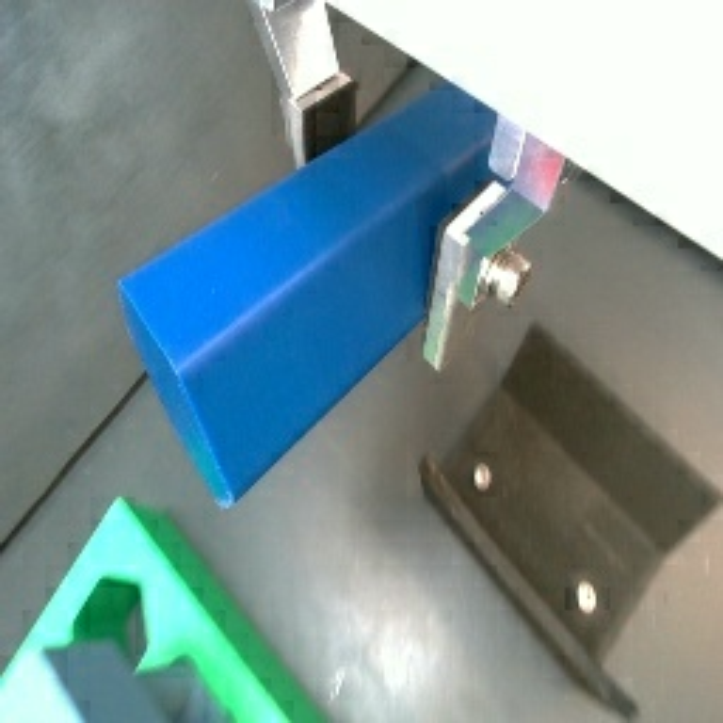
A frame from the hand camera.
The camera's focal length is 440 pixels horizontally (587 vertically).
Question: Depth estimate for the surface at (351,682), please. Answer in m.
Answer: 0.272 metres

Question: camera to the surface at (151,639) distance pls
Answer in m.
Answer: 0.252 metres

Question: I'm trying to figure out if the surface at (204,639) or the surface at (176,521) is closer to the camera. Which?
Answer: The surface at (204,639)

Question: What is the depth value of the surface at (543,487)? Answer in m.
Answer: 0.276 metres

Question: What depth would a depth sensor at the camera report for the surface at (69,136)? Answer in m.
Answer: 0.309 metres

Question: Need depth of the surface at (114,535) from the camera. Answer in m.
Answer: 0.275 metres

